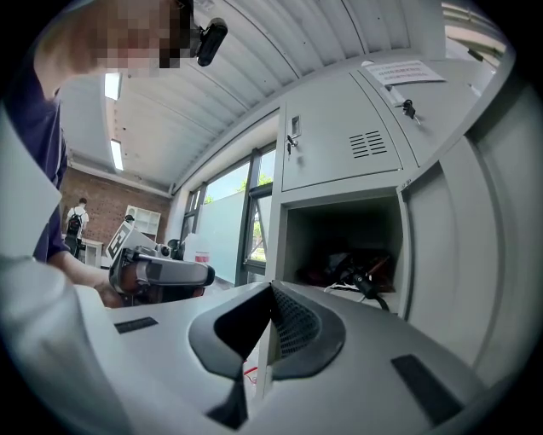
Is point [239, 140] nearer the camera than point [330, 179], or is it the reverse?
point [330, 179]

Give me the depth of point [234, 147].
66.6 inches

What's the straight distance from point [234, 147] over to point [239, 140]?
6.5 inches

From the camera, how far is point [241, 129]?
58.3 inches

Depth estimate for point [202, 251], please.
41.1 inches

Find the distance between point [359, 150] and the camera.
8.3 inches

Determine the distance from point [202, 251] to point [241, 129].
60.8 inches

